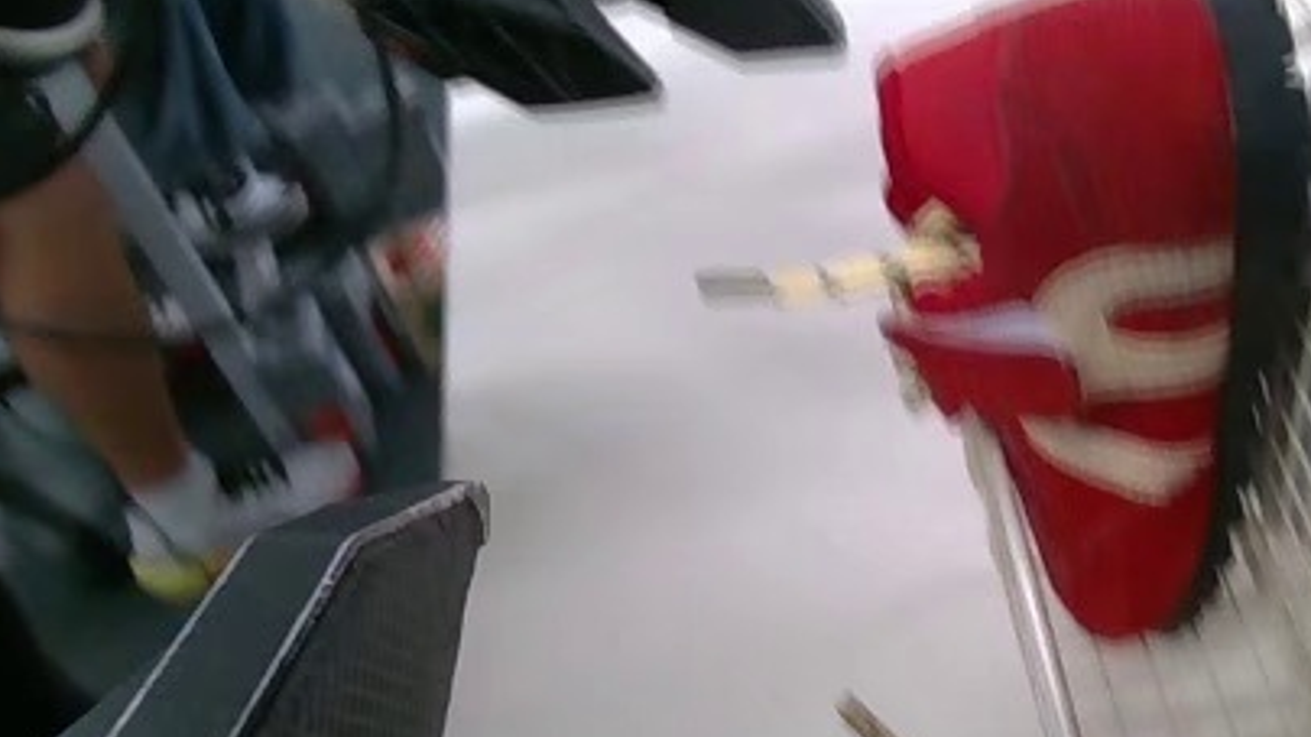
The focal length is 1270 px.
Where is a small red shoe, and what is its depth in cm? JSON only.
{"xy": [1111, 134], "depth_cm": 21.0}
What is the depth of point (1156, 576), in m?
0.280
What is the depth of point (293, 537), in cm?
7.7
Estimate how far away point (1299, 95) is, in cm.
20.7
